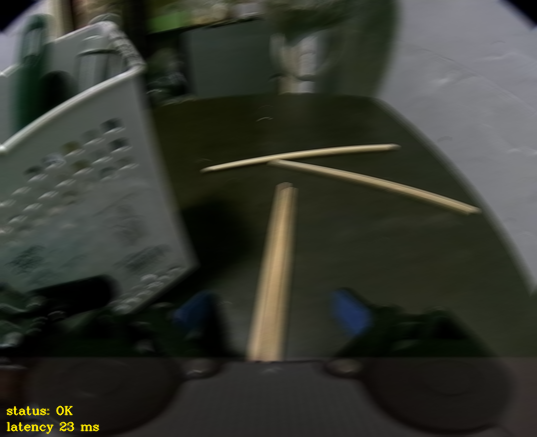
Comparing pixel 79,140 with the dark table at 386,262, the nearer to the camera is pixel 79,140.
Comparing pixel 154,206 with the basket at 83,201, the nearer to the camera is the basket at 83,201.
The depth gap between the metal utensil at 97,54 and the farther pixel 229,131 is 246 mm.
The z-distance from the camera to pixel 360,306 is 111 mm.
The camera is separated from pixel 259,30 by 753 mm.
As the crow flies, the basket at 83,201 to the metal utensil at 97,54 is 71 mm.
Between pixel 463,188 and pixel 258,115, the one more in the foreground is pixel 463,188.
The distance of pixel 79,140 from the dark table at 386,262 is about 207 mm.
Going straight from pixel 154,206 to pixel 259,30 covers 1024 mm.
